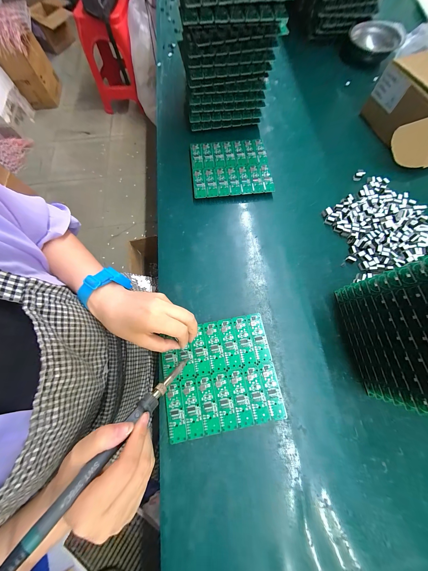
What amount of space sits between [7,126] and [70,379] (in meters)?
1.863

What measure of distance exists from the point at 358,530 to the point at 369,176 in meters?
0.534

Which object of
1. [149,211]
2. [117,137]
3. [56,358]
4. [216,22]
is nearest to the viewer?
[56,358]

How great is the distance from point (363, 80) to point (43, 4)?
232.8cm

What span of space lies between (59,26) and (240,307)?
2.452 m

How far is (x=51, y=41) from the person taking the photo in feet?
4.458

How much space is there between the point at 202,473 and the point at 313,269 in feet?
1.070

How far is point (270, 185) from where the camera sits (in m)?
0.363

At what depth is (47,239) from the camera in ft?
0.844

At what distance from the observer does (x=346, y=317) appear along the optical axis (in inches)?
11.15

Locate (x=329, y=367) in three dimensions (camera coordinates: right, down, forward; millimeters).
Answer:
(164, 117, 272)

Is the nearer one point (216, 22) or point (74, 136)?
point (216, 22)

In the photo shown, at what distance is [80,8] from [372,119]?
1587 millimetres

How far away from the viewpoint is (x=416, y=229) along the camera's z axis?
1.073 ft

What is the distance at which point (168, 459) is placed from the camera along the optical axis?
0.240 m

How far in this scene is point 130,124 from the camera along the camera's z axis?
1285 mm

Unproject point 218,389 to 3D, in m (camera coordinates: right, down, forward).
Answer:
(0.006, 0.139, 0.255)

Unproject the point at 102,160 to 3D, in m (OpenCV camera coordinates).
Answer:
(-0.718, -0.809, 1.234)

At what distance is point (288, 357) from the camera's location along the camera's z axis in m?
0.277

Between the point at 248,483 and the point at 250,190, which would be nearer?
the point at 248,483

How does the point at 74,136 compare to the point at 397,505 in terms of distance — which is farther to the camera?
the point at 74,136

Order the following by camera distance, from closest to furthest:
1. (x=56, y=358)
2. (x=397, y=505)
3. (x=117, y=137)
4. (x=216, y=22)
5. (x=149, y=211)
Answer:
1. (x=56, y=358)
2. (x=397, y=505)
3. (x=216, y=22)
4. (x=149, y=211)
5. (x=117, y=137)

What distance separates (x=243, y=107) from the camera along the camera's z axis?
0.387m
